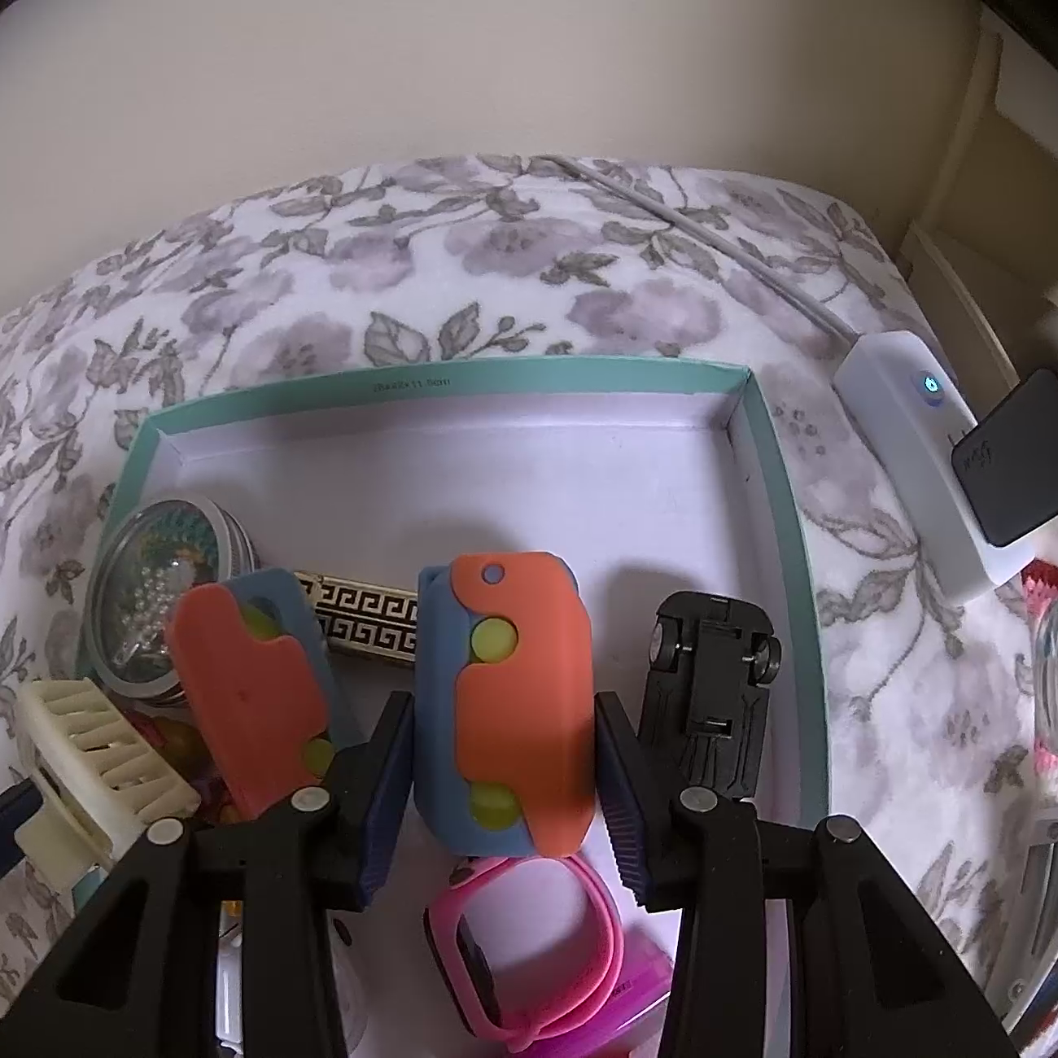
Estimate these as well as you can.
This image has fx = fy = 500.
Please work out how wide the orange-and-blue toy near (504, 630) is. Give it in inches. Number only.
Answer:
1.6
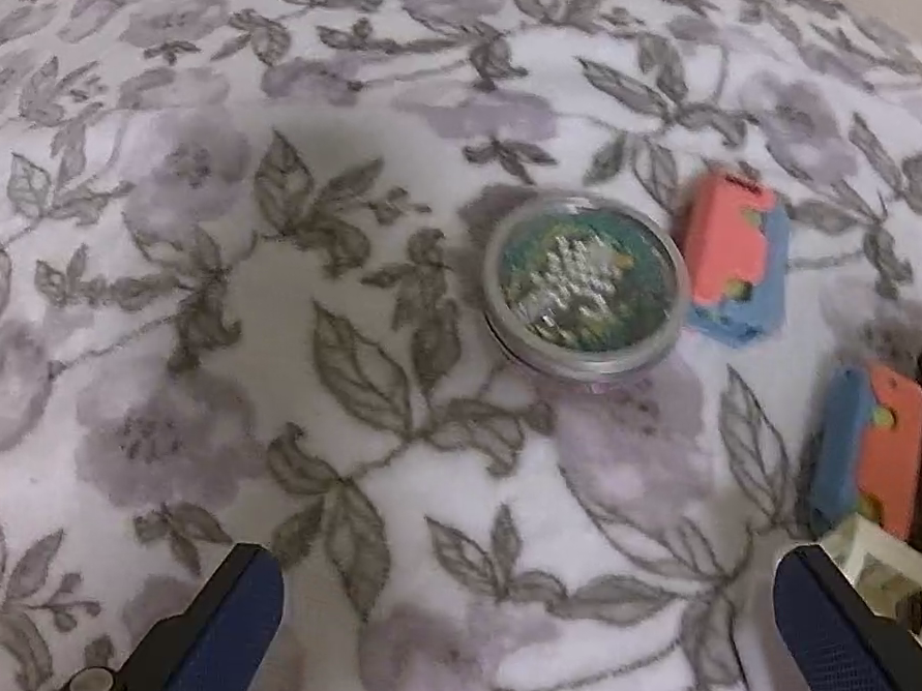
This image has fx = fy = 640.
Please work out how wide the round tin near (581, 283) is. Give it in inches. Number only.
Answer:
2.7
